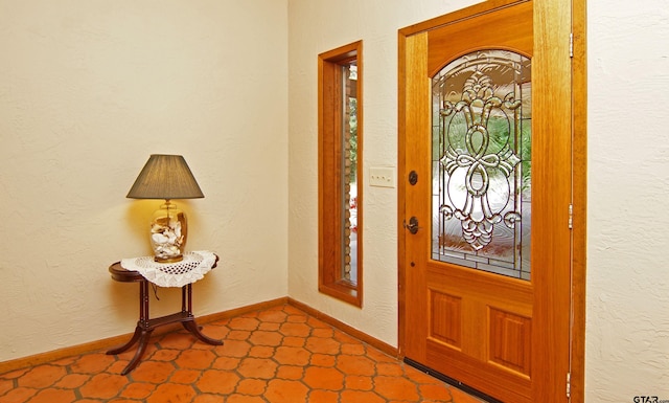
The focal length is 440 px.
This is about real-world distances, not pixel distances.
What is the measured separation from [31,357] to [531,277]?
9.40 ft

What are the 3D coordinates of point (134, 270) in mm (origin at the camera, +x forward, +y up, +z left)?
(2646, -415, 1203)

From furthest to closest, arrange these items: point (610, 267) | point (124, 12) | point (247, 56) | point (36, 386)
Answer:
1. point (247, 56)
2. point (124, 12)
3. point (36, 386)
4. point (610, 267)

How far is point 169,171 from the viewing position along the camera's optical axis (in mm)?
2730

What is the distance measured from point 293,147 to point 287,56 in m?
0.76

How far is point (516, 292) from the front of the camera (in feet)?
6.95

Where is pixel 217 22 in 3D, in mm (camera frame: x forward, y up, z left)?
(3283, 1333, 869)

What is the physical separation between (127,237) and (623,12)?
2994mm

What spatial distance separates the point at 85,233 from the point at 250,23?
196 centimetres

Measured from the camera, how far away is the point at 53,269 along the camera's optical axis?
8.93 ft

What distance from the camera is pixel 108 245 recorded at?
290 centimetres

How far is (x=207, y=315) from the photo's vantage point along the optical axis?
3371mm

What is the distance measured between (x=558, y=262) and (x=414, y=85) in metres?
1.23

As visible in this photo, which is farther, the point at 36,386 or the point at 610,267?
the point at 36,386

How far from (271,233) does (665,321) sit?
8.81 feet

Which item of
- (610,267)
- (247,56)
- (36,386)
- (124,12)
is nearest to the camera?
(610,267)

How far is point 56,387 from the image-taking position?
2396 mm

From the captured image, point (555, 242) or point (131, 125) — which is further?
point (131, 125)

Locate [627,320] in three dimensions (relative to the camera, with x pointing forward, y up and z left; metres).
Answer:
(1.77, -0.48, -1.18)

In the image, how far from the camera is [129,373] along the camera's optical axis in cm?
256

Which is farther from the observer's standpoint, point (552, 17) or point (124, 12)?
point (124, 12)

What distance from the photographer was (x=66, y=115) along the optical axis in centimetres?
270

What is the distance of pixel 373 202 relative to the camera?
2.88 metres
